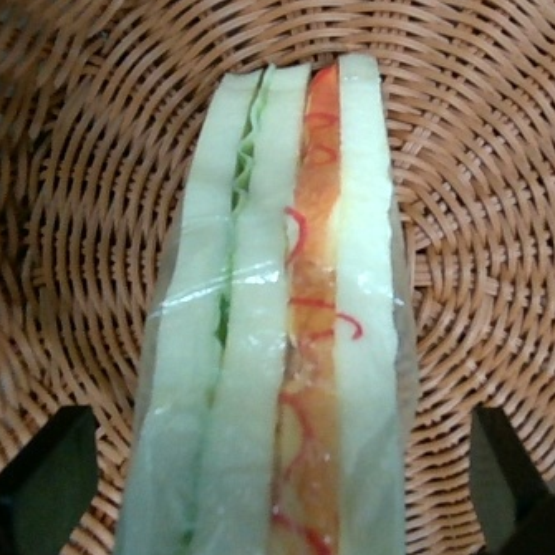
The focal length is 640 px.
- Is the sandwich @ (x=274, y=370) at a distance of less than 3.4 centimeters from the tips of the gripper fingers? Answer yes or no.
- No.
